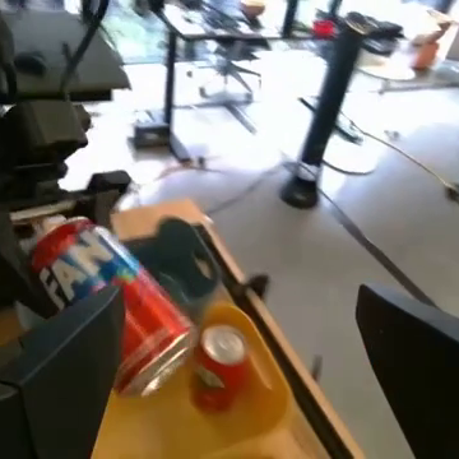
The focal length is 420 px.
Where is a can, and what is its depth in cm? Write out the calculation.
Position in the image: (221, 355)
Edge pixels: (195, 366), (246, 370)
Apparent size = sqrt((246 - 195)^2 + (370 - 366)^2) = 51 px
Physical size: about 6.2 cm
Depth = focal length * physical size / apparent size = 420 * 6.2 / 51 = 51.1 cm
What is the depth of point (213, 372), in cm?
49.5
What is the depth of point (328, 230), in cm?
227.4
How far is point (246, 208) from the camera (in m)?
2.338
